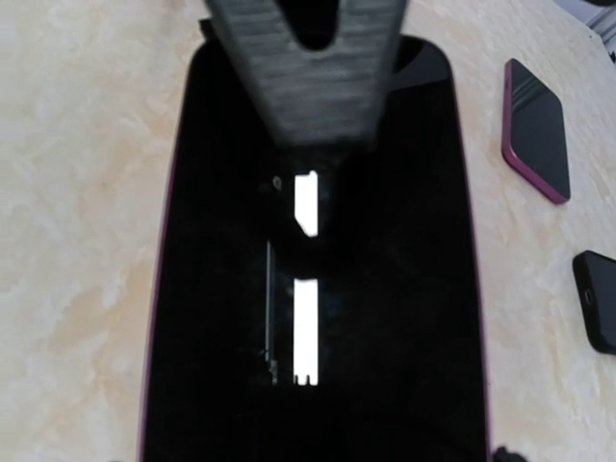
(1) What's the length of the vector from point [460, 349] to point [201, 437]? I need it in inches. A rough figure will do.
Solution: Estimated: 2 inches.
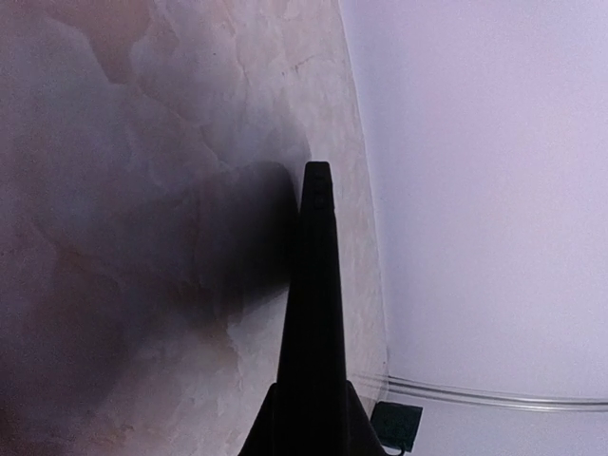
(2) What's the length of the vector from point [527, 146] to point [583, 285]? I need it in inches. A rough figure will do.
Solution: Estimated: 9 inches.
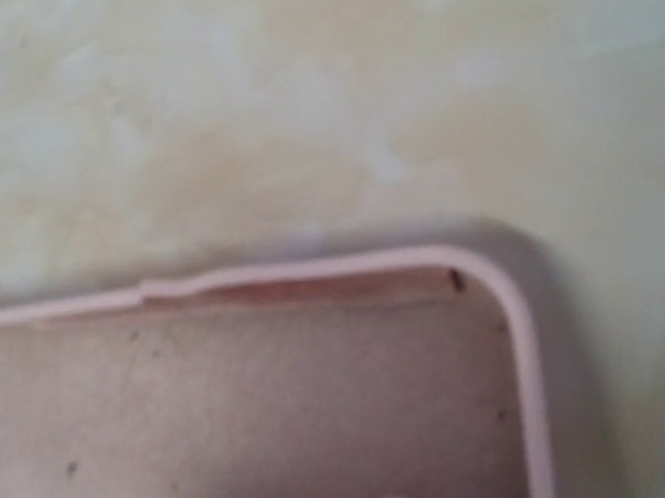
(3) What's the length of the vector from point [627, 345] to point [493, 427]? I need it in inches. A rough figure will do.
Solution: Estimated: 1 inch.
